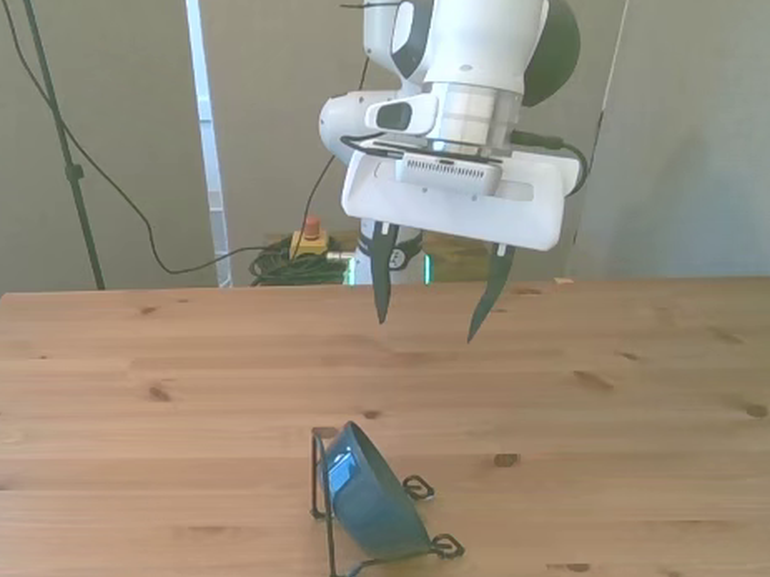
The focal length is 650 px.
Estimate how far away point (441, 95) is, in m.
0.545
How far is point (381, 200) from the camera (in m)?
0.606
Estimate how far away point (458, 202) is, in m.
0.583
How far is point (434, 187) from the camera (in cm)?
58.6
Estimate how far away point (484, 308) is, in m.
0.605
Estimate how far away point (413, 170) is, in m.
0.592
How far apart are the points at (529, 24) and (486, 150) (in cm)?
10.1
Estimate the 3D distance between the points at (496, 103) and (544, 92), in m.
0.134
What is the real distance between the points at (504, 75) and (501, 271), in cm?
16.6
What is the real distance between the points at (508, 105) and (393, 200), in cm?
12.5
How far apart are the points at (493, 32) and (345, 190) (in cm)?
17.9
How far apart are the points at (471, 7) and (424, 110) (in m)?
0.084
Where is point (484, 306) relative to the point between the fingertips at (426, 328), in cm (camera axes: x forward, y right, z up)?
-3.5, 4.7, 2.0
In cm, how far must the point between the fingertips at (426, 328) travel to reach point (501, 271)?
9.1
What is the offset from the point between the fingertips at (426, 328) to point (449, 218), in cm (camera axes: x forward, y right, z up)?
-5.2, 1.0, 9.9
